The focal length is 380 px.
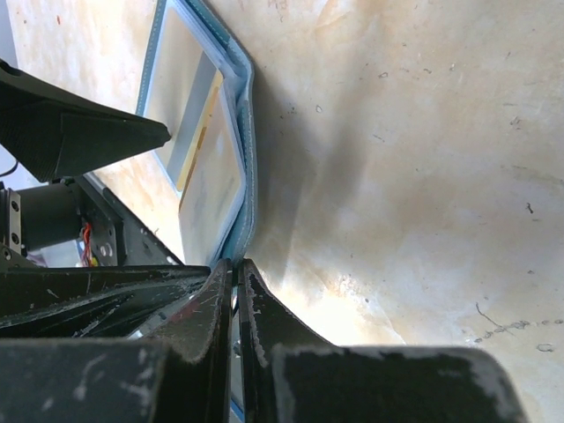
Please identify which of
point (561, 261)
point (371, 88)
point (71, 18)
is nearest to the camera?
point (561, 261)

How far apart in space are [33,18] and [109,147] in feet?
1.048

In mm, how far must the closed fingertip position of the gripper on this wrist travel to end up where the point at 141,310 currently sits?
46

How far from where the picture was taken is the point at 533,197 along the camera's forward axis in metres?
0.104

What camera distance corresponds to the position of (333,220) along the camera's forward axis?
155mm

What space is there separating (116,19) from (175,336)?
9.83 inches

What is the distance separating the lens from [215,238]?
0.175 meters

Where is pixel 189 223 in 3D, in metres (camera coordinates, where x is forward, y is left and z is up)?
(0.199, 0.049, -0.006)

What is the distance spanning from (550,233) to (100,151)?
19.5 centimetres

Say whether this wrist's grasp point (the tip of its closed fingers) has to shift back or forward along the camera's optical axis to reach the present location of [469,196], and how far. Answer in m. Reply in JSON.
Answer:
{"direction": "back", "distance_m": 0.032}

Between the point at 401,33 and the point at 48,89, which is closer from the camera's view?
the point at 401,33

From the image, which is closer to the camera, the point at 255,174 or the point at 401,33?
the point at 401,33

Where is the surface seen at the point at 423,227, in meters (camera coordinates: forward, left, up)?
(0.128, -0.046, -0.005)

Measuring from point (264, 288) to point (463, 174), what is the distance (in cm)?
6.6

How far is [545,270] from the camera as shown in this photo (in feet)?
0.350

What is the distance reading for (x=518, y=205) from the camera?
4.22 inches

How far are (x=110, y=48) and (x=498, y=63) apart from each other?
0.257m

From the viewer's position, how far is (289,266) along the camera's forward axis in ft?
0.596

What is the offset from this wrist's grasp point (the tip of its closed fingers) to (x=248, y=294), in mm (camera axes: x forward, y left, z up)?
(-44, -8, -1)

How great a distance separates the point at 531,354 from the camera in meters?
0.114

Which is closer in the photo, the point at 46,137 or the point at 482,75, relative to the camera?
the point at 482,75

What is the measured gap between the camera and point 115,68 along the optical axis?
0.268m

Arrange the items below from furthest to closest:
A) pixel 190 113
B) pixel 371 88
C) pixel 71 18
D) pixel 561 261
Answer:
pixel 71 18
pixel 190 113
pixel 371 88
pixel 561 261

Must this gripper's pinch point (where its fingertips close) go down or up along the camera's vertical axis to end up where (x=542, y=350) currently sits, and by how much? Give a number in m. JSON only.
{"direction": "down", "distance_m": 0.017}

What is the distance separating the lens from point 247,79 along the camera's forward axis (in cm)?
16.2

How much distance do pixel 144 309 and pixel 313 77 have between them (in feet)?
0.377

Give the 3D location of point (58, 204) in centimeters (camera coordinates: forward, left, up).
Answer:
(35.9, 22.2, 0.8)
